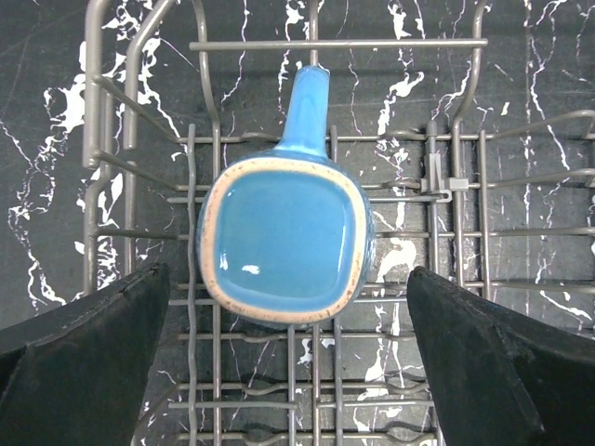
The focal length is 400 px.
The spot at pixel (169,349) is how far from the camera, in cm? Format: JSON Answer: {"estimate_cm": 23.3}
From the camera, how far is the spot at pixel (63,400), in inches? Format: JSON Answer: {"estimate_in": 3.2}
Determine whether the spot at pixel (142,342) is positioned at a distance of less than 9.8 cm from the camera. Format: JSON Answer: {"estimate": false}
